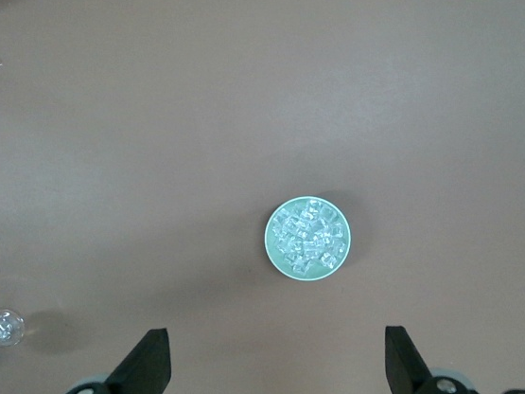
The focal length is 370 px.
Euclidean distance, fingertips → the green bowl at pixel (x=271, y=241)?
Answer: Distance is 424 mm.
